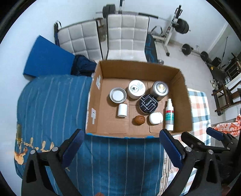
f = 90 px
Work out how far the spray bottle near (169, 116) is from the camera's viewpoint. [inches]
12.4 in or so.

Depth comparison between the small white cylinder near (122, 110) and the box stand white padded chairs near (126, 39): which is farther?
The box stand white padded chairs is the more distant one.

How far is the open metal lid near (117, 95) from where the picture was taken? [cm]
About 34.2 cm from the camera.

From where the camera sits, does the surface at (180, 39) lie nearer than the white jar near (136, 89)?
No.

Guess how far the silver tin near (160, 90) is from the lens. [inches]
It's 12.7 in away.

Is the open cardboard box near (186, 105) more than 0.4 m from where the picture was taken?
No.

